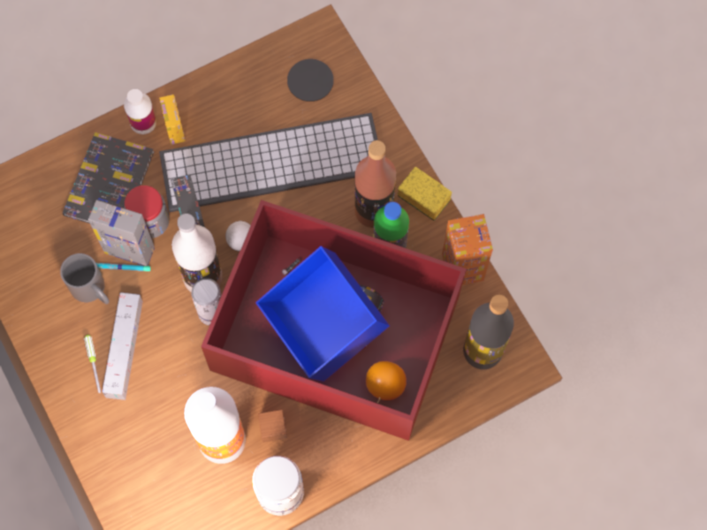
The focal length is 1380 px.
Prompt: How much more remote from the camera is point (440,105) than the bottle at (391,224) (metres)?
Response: 1.10 m

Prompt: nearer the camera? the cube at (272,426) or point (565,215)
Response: the cube at (272,426)

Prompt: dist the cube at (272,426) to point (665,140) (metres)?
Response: 1.57 m

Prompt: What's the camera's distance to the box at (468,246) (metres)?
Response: 2.52 m

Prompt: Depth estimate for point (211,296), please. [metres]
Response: 2.54 m

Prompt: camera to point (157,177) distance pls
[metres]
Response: 2.76 m

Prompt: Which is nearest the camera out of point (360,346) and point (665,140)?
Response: point (360,346)

